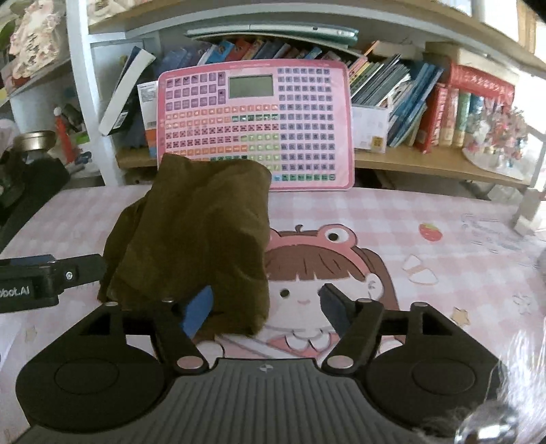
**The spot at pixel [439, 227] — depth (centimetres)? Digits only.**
30.7

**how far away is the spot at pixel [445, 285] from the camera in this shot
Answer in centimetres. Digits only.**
23.0

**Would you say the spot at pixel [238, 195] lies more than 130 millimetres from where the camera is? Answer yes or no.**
Yes.

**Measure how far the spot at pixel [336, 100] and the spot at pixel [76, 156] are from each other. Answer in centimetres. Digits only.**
56.9

